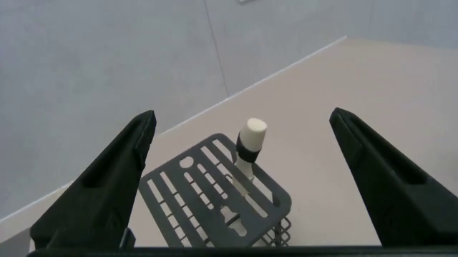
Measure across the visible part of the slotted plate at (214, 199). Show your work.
Physical span ≈ 12.4 cm
Opposite edges: (161, 232), (263, 170)
Span in pixels = √((263 − 161)² + (232 − 170)²) = 119 px
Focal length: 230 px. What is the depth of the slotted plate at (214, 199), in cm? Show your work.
Distance = focal length × physical span ÷ span in pixels = 230 × 12.4 ÷ 119 = 24.0 cm
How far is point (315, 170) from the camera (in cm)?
52.3
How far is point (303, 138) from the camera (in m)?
0.62
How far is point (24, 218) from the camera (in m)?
0.57
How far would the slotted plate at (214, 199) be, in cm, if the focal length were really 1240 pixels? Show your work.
Distance = focal length × physical span ÷ span in pixels = 1240 × 12.4 ÷ 119 = 129.2 cm
